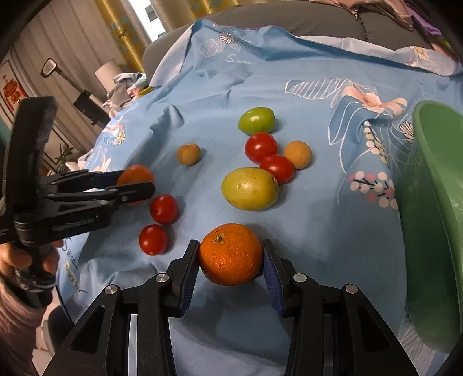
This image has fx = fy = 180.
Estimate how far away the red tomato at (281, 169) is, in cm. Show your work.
Real span ≈ 2.9 cm
Opposite edges: (265, 157), (292, 178)
Span in the image = √((292 − 265)² + (178 − 157)²) = 34 px
Depth = focal length × real span / span in the image = 180 × 2.9 / 34 = 15.4 cm
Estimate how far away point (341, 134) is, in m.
0.15
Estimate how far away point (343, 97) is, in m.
0.15
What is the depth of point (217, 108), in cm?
24.7
